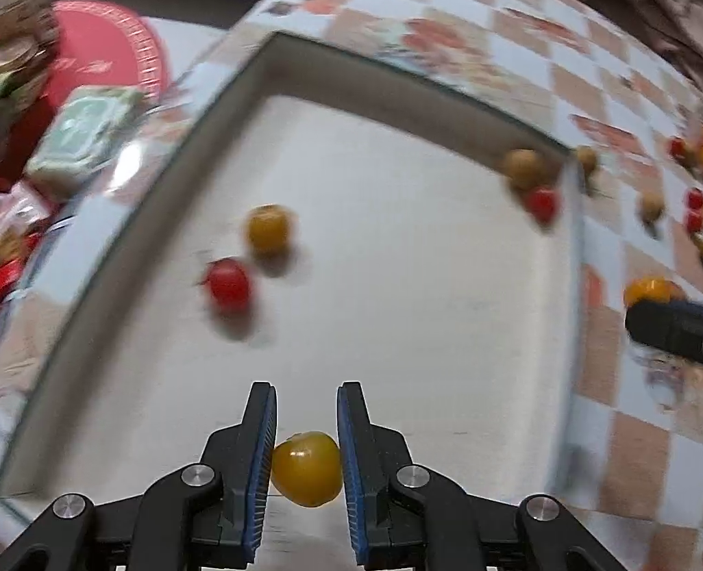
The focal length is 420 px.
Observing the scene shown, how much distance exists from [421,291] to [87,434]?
0.172 meters

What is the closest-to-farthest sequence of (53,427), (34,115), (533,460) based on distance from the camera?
(53,427) → (533,460) → (34,115)

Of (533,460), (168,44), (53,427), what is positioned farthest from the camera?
(168,44)

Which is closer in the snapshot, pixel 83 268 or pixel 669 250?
pixel 83 268

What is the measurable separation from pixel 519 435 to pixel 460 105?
194 mm

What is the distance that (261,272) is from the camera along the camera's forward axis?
0.643ft

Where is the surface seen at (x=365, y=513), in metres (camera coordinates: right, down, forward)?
(0.004, 0.043, 0.072)

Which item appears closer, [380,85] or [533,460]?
[533,460]

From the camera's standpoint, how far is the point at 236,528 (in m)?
0.068

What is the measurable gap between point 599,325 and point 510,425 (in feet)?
0.322

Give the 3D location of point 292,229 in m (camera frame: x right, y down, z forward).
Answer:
(-0.027, -0.026, 0.193)

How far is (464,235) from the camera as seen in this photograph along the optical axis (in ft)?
0.758

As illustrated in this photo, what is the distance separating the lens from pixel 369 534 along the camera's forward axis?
0.068m

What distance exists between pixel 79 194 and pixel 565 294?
279 millimetres

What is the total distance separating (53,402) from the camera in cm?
13.8

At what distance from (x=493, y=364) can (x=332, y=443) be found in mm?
115

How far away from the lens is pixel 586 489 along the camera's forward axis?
0.629 ft

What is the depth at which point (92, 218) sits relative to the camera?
0.196 meters

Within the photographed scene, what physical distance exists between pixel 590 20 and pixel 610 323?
1.495 feet

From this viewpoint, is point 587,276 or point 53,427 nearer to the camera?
point 53,427

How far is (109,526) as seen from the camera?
63 mm

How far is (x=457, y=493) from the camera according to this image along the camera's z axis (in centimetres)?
7.4

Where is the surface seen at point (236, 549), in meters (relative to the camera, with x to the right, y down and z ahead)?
(-0.020, 0.049, 0.065)
